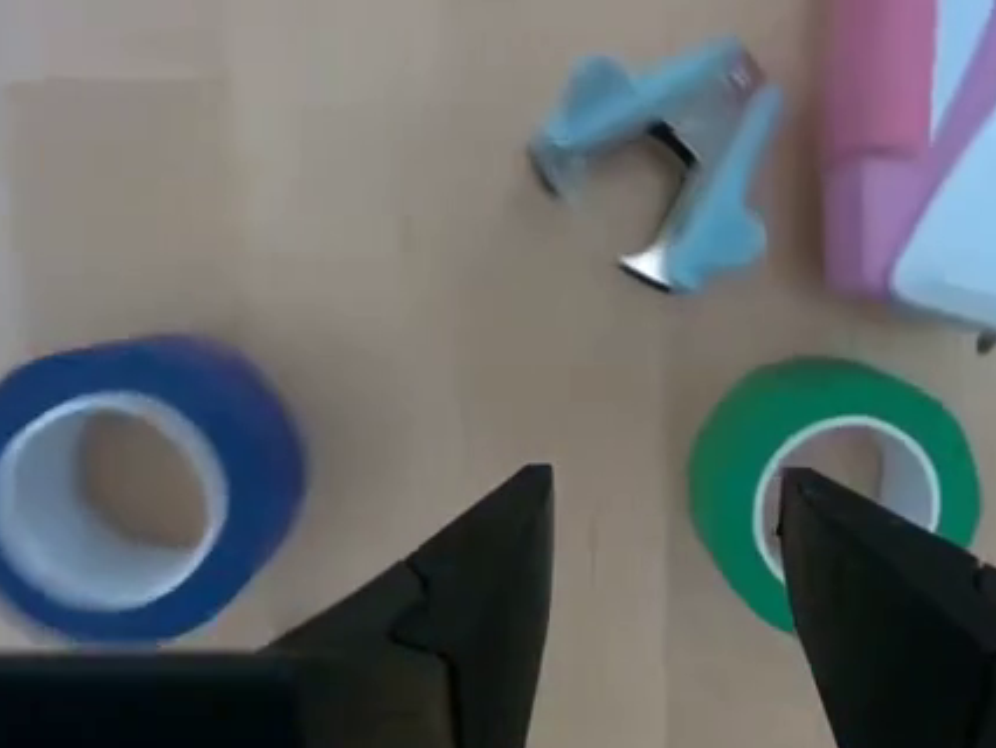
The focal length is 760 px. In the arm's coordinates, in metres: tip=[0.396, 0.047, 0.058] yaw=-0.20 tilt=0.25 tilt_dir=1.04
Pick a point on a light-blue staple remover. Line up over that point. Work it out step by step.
Light-blue staple remover: pixel (725, 202)
Where the gripper would land: (621, 411)
Offset right in the picture ≈ 0.019 m
Offset up in the picture ≈ 0.047 m
Picture right, in the arm's axes = (cos(yaw), sin(yaw)) = (cos(-0.20), sin(-0.20)) = (0.980, -0.199)
Picture up, in the arm's axes = (-sin(yaw), cos(yaw)) = (0.199, 0.980)
Move = offset right × picture right + offset up × picture up = 0.019 × (0.980, -0.199) + 0.047 × (0.199, 0.980) = (0.028, 0.042) m
Goal = tip + move = (0.396, 0.047) + (0.028, 0.042) = (0.424, 0.089) m
Length of the move = √(0.028² + 0.042²) = 0.050 m
Lined up already (within 0.02 m)? 0.050 ≥ 0.02, so no
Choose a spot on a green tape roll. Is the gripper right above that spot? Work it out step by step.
Green tape roll: pixel (737, 473)
Where the gripper would land: (621, 411)
Offset right in the picture ≈ 0.025 m
Offset up in the picture ≈ -0.012 m
Picture right, in the arm's axes = (cos(yaw), sin(yaw)) = (cos(-0.20), sin(-0.20)) = (0.980, -0.199)
Picture up, in the arm's axes = (-sin(yaw), cos(yaw)) = (0.199, 0.980)
Move = offset right × picture right + offset up × picture up = 0.025 × (0.980, -0.199) + (-0.012) × (0.199, 0.980) = (0.022, -0.017) m
Goal = tip + move = (0.396, 0.047) + (0.022, -0.017) = (0.418, 0.030) m
Length of the move = √(0.022² + (-0.017)²) = 0.028 m
Lined up (within 0.02 m)? 0.028 ≥ 0.02, so no
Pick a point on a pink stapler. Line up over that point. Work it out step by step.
Pink stapler: pixel (980, 129)
Where the gripper would land: (621, 411)
Offset right in the picture ≈ 0.063 m
Offset up in the picture ≈ 0.060 m
Picture right, in the arm's axes = (cos(yaw), sin(yaw)) = (cos(-0.20), sin(-0.20)) = (0.980, -0.199)
Picture up, in the arm's axes = (-sin(yaw), cos(yaw)) = (0.199, 0.980)
Move = offset right × picture right + offset up × picture up = 0.063 × (0.980, -0.199) + 0.060 × (0.199, 0.980) = (0.074, 0.046) m
Goal = tip + move = (0.396, 0.047) + (0.074, 0.046) = (0.470, 0.093) m
Length of the move = √(0.074² + 0.046²) = 0.087 m
Lined up already (within 0.02 m)? 0.087 ≥ 0.02, so no
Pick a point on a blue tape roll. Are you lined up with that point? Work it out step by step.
Blue tape roll: pixel (122, 485)
Where the gripper would land: (621, 411)
Offset right in the picture ≈ -0.114 m
Offset up in the picture ≈ -0.016 m
Picture right, in the arm's axes = (cos(yaw), sin(yaw)) = (cos(-0.20), sin(-0.20)) = (0.980, -0.199)
Picture up, in the arm's axes = (-sin(yaw), cos(yaw)) = (0.199, 0.980)
Move = offset right × picture right + offset up × picture up = -0.114 × (0.980, -0.199) + (-0.016) × (0.199, 0.980) = (-0.115, 0.007) m
Goal = tip + move = (0.396, 0.047) + (-0.115, 0.007) = (0.281, 0.054) m
Length of the move = √((-0.115)² + 0.007²) = 0.115 m
Lined up (within 0.02 m)? 0.115 ≥ 0.02, so no
